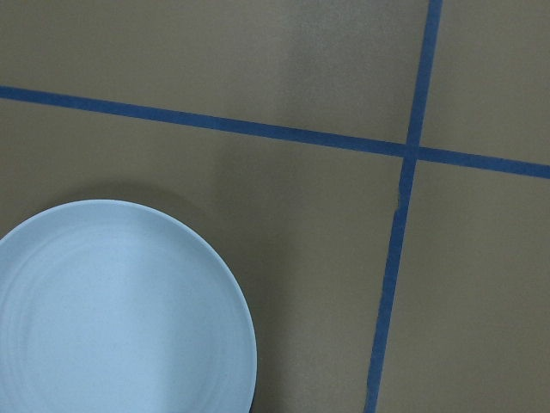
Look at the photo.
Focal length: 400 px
straight-line distance the blue plate at (113, 310) to pixel (271, 153): 17.2 centimetres
pixel (19, 203) distance from viewpoint: 32.0 centimetres
measured depth of pixel (271, 153): 30.8 centimetres
